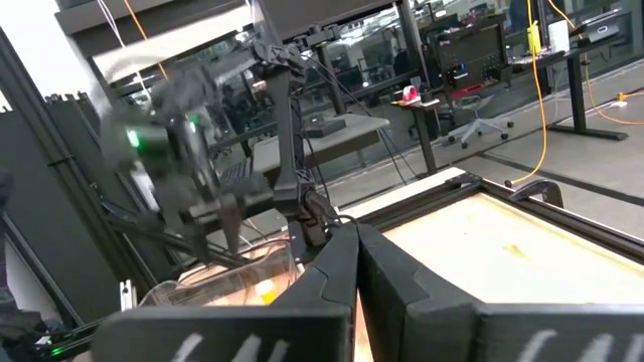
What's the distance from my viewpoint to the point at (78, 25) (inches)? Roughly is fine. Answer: ~118 in
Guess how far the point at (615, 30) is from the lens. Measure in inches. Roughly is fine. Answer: ~93 in
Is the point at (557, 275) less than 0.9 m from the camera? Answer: Yes
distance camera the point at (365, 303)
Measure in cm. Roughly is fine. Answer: ~9 cm
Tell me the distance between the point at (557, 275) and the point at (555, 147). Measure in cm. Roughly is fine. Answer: ~296 cm
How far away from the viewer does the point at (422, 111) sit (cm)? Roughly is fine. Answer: ~243 cm
